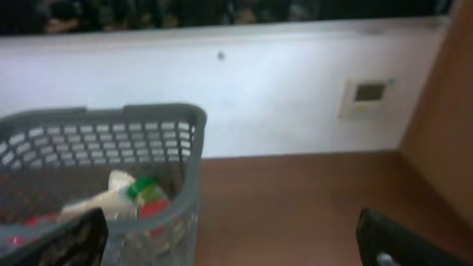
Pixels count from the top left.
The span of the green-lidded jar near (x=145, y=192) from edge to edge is 6.1 cm.
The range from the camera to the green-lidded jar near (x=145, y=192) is 53.6 cm.
